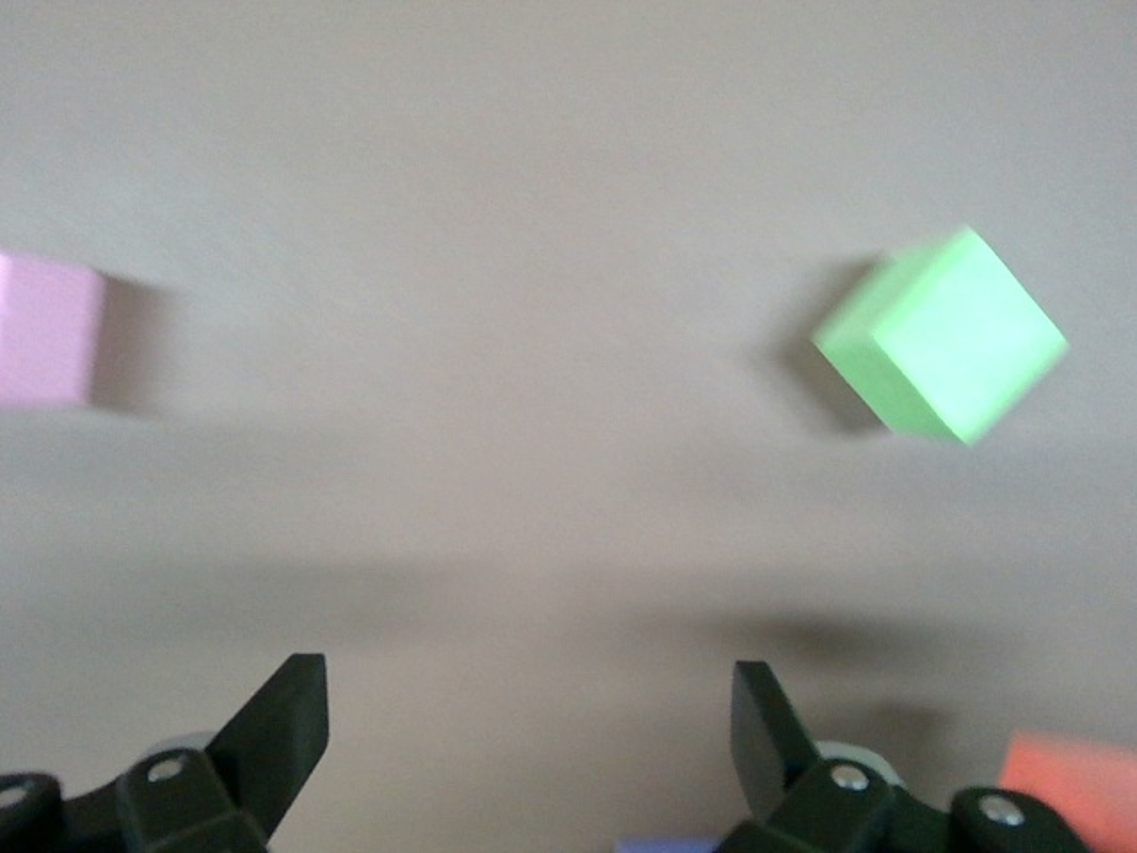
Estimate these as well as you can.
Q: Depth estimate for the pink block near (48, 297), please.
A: 27.5 cm
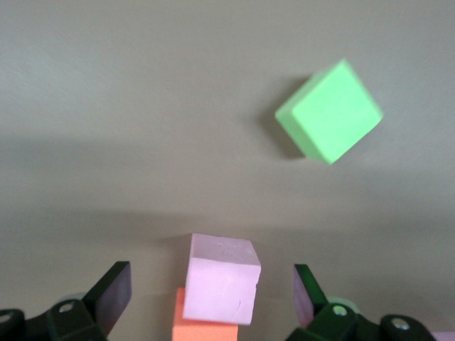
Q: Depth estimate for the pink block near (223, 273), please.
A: 23.3 cm
